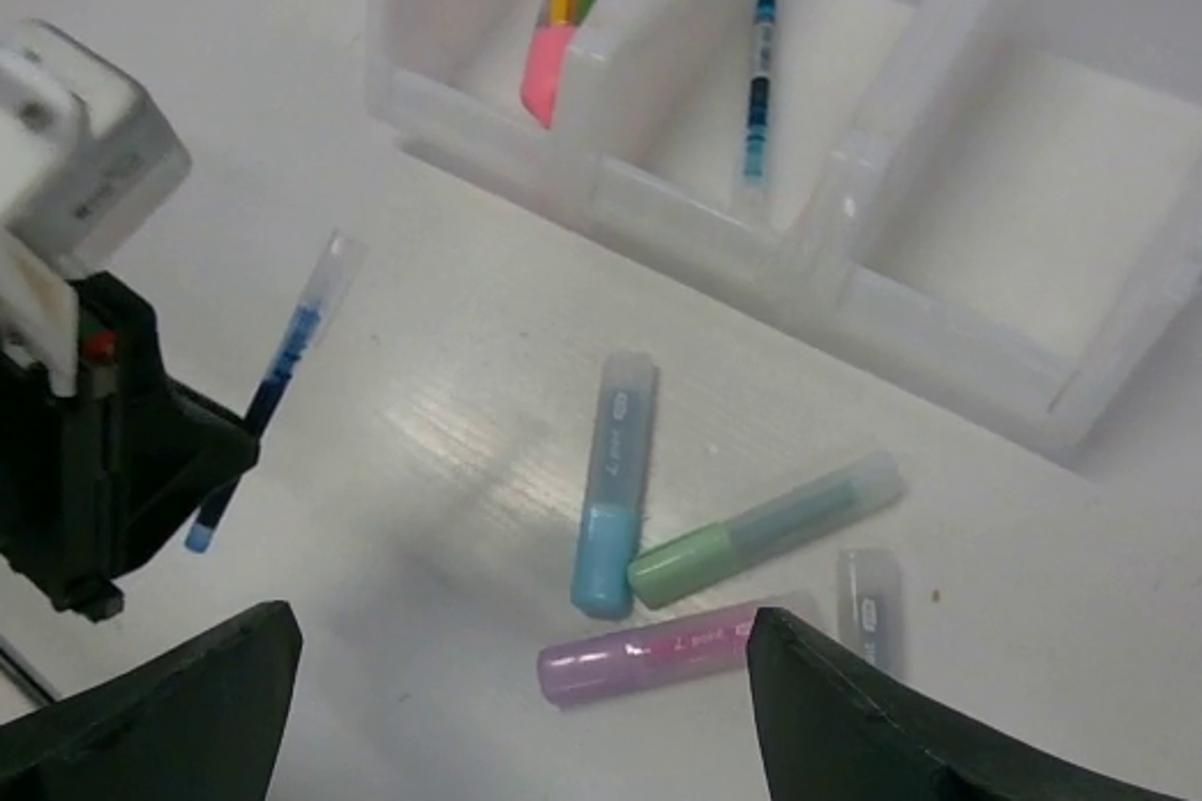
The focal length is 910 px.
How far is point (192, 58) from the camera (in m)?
0.530
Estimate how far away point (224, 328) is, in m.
0.480
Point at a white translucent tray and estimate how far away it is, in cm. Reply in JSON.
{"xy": [1023, 148], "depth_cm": 39.8}
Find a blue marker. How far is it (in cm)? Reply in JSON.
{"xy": [628, 384], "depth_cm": 40.7}
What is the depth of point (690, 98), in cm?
44.0
